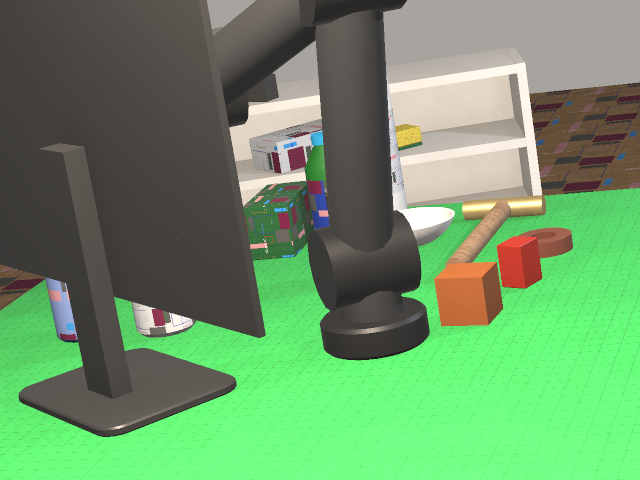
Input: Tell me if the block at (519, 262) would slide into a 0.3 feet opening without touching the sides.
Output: Yes
